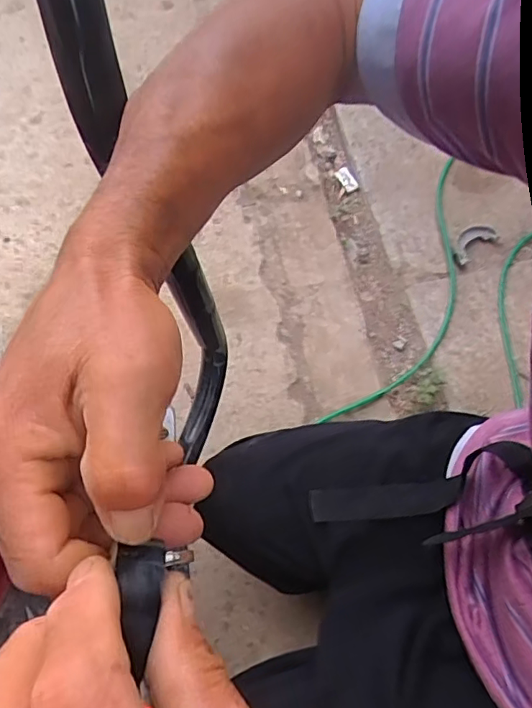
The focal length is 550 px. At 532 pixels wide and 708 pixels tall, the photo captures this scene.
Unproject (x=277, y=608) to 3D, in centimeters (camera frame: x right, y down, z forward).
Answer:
(1.7, 36.0, 77.7)

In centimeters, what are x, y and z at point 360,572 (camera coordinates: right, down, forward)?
(9.5, 22.1, 55.4)

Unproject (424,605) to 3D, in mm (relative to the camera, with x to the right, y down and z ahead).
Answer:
(152, 242, 528)

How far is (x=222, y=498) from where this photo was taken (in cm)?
65.9

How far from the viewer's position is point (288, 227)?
3.539ft

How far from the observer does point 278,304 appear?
960mm

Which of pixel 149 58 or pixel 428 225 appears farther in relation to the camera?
pixel 149 58

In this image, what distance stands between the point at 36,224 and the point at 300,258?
18.98 inches

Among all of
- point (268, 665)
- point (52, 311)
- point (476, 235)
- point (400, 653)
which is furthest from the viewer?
point (476, 235)

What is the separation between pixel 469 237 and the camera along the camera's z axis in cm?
102.5

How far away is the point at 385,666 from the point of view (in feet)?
1.58

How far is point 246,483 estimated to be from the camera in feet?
2.09

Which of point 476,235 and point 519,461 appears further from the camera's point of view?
point 476,235

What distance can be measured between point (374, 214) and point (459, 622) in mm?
757

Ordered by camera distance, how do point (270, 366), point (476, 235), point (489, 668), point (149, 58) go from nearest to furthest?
point (489, 668) < point (270, 366) < point (476, 235) < point (149, 58)

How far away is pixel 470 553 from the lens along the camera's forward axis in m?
0.50

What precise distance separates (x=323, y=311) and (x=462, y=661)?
0.60m

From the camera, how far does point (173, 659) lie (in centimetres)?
16.8

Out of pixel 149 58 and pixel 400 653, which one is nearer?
pixel 400 653

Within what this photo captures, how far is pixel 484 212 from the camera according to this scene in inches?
41.43

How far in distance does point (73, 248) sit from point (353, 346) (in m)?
0.76

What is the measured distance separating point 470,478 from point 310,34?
0.41 m

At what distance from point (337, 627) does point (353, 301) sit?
0.57m
